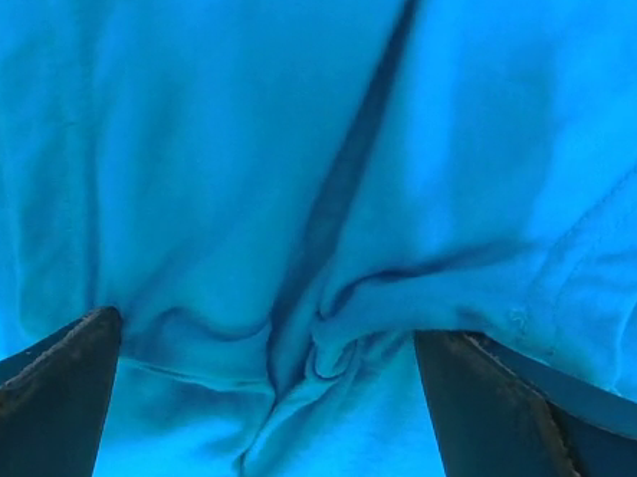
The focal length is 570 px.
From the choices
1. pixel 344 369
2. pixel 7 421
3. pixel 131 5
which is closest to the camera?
pixel 7 421

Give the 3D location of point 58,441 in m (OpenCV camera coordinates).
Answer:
(-0.050, 0.039, 0.104)

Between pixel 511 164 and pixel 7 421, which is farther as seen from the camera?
pixel 511 164

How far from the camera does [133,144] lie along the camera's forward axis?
0.129m

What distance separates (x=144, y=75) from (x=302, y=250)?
5.5cm

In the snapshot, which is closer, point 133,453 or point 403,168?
point 403,168

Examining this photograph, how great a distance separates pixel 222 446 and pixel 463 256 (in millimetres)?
81

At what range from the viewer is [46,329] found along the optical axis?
14.1 centimetres

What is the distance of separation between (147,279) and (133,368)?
1.02 inches

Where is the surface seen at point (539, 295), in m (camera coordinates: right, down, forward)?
(0.051, 0.013, 0.135)

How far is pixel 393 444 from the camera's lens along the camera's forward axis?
154mm

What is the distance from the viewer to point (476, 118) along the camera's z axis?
127 mm

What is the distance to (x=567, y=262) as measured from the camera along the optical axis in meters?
0.135

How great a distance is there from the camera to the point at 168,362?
0.139 meters

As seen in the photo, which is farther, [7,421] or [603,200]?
[603,200]

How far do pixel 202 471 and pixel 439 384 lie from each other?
0.070 metres

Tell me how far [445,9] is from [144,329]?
102 millimetres

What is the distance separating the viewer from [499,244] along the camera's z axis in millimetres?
133

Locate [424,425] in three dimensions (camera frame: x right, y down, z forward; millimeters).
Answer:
(28, 50, 152)

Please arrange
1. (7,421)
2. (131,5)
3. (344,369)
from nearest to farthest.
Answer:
(7,421)
(131,5)
(344,369)

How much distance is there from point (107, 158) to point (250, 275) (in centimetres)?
4.4

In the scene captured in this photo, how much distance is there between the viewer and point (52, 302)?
0.139 meters

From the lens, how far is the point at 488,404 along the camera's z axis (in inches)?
4.11
